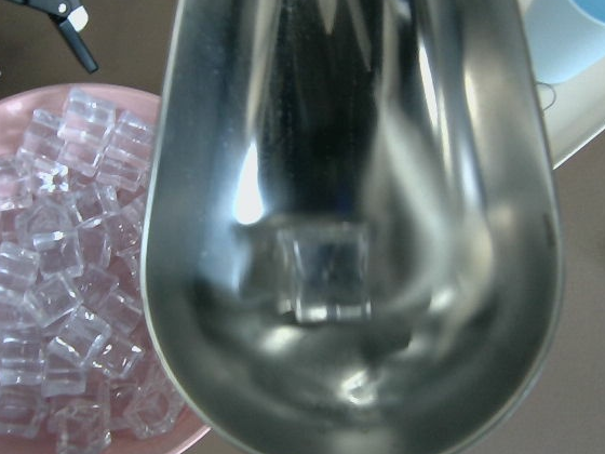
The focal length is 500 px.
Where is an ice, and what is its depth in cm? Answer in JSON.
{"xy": [3, 172], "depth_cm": 26.6}
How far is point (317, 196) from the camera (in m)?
0.141
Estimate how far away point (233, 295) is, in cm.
13.8
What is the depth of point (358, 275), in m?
0.138
